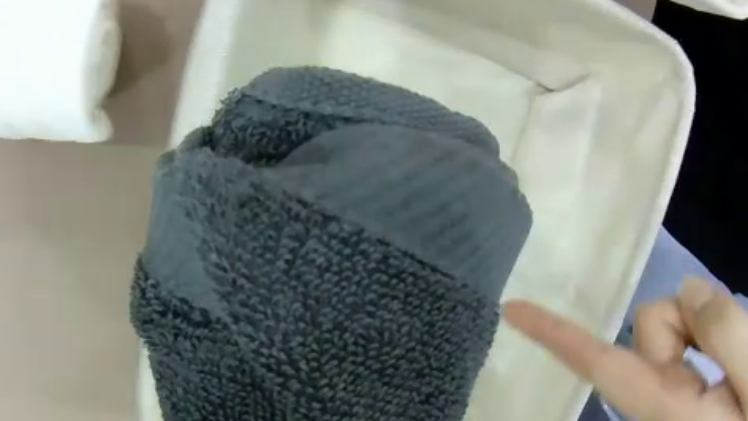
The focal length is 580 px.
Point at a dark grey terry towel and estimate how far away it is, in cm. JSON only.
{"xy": [340, 223], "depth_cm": 8.0}
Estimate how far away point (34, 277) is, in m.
0.323
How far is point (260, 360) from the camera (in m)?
0.084
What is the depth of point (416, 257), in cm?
8.2
